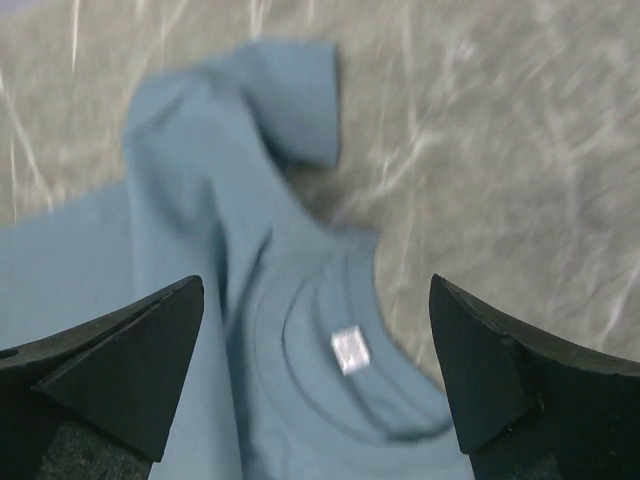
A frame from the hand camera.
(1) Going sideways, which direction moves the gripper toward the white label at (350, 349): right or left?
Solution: right
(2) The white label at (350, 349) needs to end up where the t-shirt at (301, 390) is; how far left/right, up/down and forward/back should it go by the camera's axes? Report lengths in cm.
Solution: left 3.5cm, down 3.1cm, forward 0.4cm
